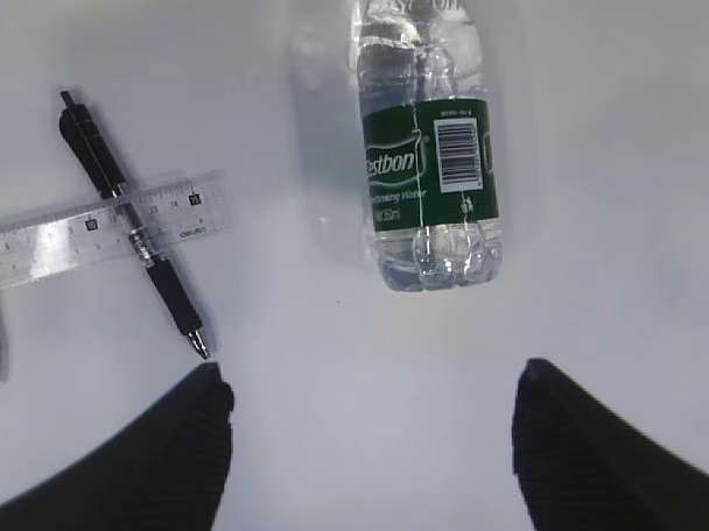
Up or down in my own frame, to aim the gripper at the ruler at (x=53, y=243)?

Move the gripper down.

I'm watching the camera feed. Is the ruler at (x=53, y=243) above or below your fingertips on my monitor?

In the camera image, the ruler at (x=53, y=243) is above the fingertips.

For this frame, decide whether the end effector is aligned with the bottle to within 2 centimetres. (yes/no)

No

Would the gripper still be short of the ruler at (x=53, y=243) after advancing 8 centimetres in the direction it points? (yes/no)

Yes

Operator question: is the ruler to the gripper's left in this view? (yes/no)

Yes

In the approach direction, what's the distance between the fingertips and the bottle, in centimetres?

Roughly 15.0 centimetres ahead of the tips.

